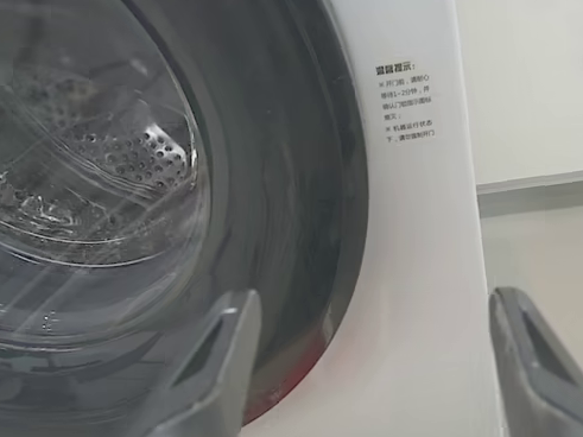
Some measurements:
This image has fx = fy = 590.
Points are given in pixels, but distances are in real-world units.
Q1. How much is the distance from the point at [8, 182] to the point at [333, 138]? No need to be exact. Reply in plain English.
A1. Straight-line distance, the point at [8, 182] to the point at [333, 138]: 27 centimetres.

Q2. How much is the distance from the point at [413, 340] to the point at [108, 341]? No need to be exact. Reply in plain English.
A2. Straight-line distance, the point at [413, 340] to the point at [108, 341]: 24 centimetres.

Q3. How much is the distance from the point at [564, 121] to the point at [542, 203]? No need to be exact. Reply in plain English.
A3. Straight-line distance, the point at [564, 121] to the point at [542, 203]: 23 centimetres.

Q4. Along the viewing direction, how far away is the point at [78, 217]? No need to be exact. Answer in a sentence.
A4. The estimated depth of the point at [78, 217] from the camera is 49 centimetres.

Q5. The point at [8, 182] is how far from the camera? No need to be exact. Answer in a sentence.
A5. The z-distance from the camera to the point at [8, 182] is 48 centimetres.

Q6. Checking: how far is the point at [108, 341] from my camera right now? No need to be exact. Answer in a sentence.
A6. The distance between the lens and the point at [108, 341] is 47 centimetres.

